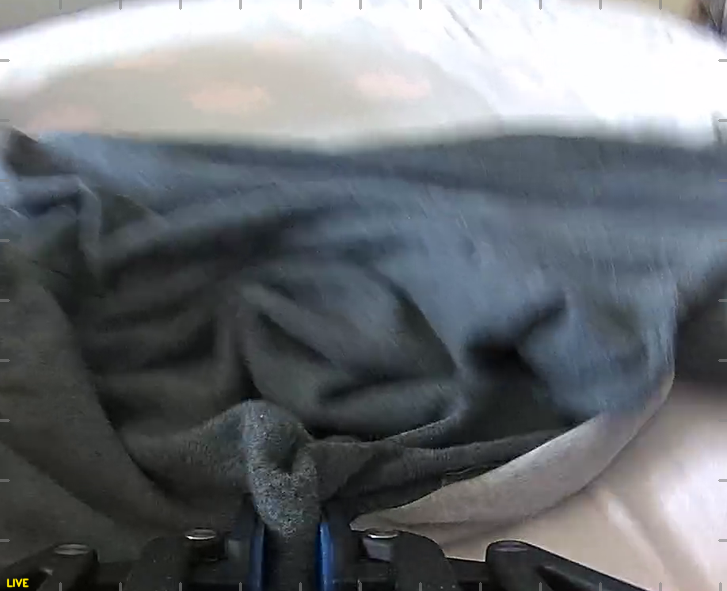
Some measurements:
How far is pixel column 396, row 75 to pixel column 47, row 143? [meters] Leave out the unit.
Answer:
0.369
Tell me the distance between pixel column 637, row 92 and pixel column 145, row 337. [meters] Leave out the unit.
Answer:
0.598
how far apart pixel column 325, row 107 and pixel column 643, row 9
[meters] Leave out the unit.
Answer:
1.111
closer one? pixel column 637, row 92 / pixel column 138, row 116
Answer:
pixel column 138, row 116
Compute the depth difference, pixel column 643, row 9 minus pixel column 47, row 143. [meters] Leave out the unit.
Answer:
0.881
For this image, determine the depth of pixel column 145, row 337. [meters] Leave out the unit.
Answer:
0.221
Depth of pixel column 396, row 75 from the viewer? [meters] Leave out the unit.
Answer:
0.557
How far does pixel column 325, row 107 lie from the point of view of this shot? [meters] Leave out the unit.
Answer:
0.478
